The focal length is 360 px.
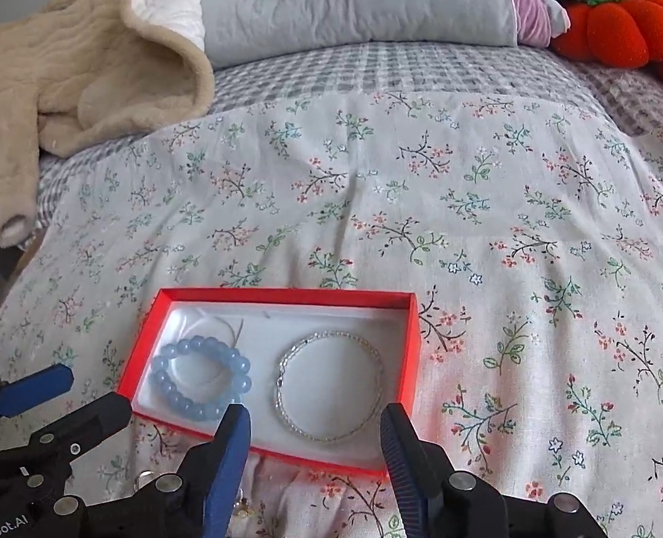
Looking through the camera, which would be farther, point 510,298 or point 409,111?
point 409,111

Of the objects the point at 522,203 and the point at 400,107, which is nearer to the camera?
the point at 522,203

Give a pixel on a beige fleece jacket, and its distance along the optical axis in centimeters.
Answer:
(82, 61), 64.5 centimeters

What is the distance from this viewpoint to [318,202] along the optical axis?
363 millimetres

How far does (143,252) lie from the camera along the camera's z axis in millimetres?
368

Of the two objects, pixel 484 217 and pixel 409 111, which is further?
pixel 409 111

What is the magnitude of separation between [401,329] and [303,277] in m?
0.112

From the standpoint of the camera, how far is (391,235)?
287 mm

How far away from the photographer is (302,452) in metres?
0.164

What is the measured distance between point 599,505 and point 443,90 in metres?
0.425

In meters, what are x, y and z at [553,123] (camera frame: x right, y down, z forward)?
(0.239, -0.168, 0.317)

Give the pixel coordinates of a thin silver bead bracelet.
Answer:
(288, 419)

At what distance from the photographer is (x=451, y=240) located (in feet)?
0.885

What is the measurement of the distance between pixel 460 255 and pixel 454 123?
17.3 cm

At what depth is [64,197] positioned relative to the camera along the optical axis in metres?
0.538

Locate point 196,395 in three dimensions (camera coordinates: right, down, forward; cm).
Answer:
(-8.4, 7.6, 20.2)

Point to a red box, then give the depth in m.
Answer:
(282, 297), 0.213 m

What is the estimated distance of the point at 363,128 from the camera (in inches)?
14.70

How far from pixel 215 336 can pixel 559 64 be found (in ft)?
2.233

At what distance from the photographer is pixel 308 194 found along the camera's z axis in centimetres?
37.2

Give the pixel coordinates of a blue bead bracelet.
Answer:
(167, 386)
